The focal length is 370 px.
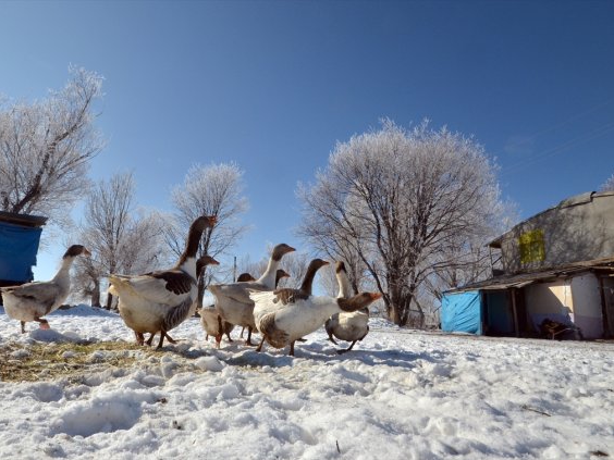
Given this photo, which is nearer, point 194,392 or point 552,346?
point 194,392

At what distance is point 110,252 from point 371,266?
22.4 metres

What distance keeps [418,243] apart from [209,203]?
1754 centimetres

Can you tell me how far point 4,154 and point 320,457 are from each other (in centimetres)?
2646

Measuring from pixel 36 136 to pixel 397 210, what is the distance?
73.5 feet

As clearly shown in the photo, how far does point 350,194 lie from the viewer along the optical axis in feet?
88.6

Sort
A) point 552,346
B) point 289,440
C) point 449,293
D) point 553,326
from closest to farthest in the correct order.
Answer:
point 289,440 < point 552,346 < point 553,326 < point 449,293

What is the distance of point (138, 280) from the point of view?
14.8 ft

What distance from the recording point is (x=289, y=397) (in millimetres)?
2771

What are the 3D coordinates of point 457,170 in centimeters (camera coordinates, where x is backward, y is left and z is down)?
(-2491, -1012, -402)

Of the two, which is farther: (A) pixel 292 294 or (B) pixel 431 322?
(B) pixel 431 322

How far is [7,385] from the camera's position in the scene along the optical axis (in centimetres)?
273

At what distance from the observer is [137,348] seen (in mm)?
4907

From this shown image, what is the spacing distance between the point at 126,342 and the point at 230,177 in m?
27.3

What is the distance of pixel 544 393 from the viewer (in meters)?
3.32

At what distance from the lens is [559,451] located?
2.10 m

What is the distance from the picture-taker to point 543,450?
7.01 feet

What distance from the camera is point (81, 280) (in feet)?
129

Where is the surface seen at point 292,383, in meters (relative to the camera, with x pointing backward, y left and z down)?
(-3.32, 0.13, 1.37)

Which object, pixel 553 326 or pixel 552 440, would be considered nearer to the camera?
pixel 552 440

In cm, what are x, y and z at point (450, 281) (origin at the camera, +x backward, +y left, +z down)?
(-3656, -1411, 504)

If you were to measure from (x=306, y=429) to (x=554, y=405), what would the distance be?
2.15m

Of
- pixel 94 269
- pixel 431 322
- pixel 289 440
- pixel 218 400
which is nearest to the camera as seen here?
pixel 289 440
